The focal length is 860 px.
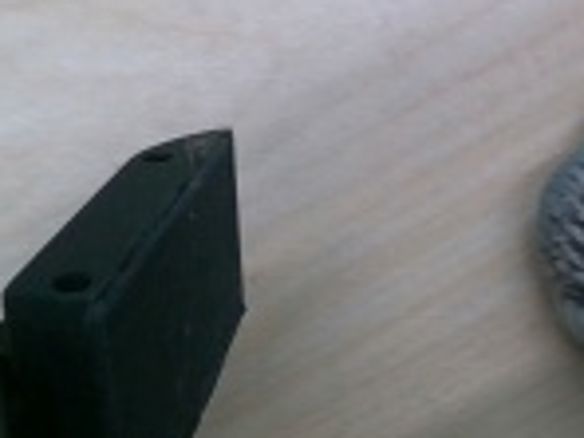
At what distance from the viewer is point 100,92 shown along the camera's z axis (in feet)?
0.42

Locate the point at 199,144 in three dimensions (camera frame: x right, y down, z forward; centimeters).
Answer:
(-0.9, -0.8, 9.2)

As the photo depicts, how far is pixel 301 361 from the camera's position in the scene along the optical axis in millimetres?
118

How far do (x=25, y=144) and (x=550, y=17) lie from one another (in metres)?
0.08

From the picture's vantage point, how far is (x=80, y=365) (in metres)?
0.07

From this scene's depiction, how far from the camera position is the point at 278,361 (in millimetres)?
119

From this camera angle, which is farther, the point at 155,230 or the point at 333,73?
the point at 333,73

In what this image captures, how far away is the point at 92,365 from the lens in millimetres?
69

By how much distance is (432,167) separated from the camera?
125 millimetres

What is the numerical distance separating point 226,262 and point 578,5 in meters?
0.07

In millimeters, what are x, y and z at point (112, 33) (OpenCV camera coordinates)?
(-26, -28, 132)

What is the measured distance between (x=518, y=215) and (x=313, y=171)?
0.100 feet

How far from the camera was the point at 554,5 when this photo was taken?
13.1 cm

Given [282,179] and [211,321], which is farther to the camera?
[282,179]

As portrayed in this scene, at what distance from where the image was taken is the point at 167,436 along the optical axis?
0.268 ft

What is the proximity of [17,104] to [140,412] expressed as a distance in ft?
0.23

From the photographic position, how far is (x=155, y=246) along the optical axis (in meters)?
0.08

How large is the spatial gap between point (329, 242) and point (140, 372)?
0.05 metres

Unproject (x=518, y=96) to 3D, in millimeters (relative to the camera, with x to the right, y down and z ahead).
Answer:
(35, -19, 127)
